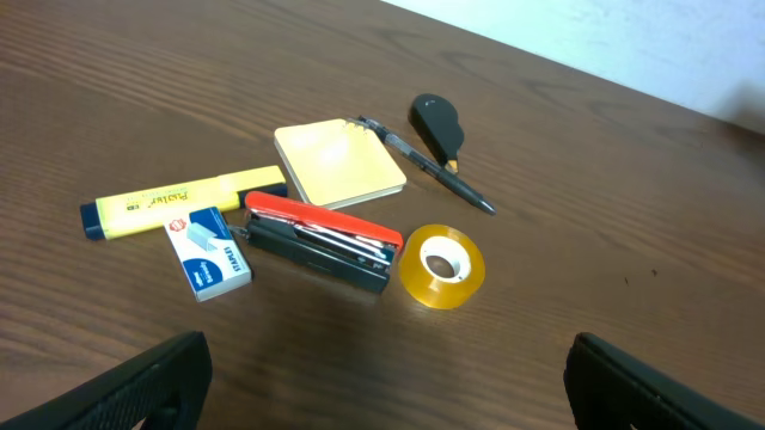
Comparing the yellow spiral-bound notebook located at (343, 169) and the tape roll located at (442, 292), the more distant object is the yellow spiral-bound notebook.
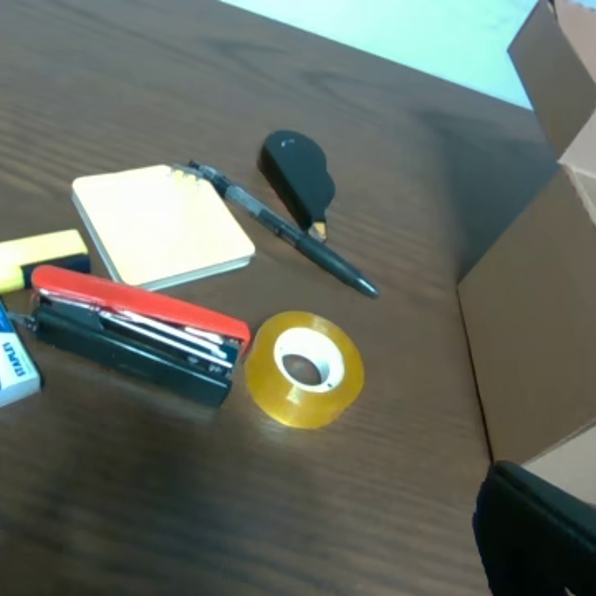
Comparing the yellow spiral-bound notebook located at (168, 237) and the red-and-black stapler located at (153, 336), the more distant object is the yellow spiral-bound notebook.
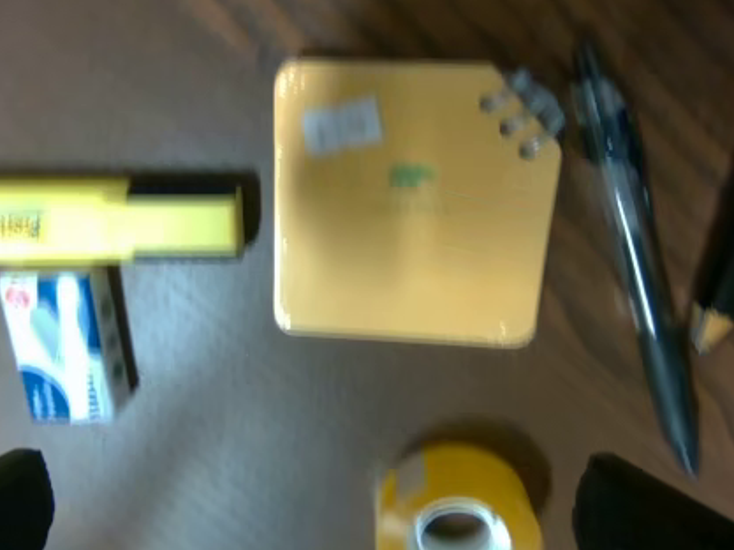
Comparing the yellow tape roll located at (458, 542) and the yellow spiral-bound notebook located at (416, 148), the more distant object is the yellow tape roll.
